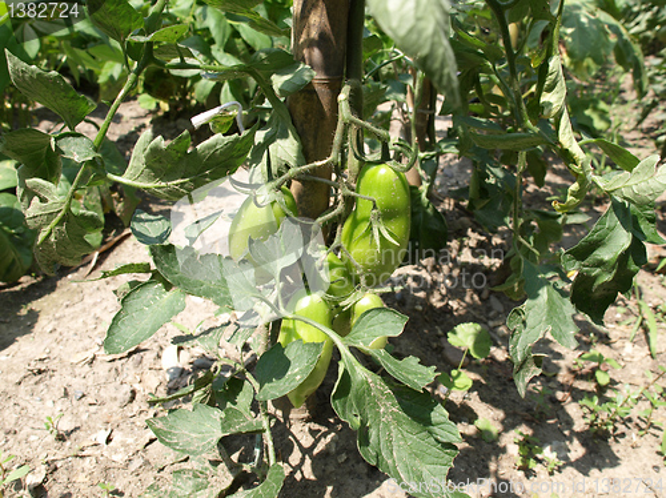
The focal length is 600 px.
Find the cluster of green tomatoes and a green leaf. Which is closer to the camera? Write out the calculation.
Cluster of green tomatoes: pixel (344, 269), depth ≈ 37.7 cm
Green leaf: pixel (185, 163), depth ≈ 33.1 cm
Compare the depths: 33.1 < 37.7
Closer to the camera: green leaf
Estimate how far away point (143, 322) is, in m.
0.34
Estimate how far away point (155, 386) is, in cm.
49.4
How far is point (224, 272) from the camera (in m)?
0.33
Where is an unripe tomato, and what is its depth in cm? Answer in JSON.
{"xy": [388, 215], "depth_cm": 36.7}
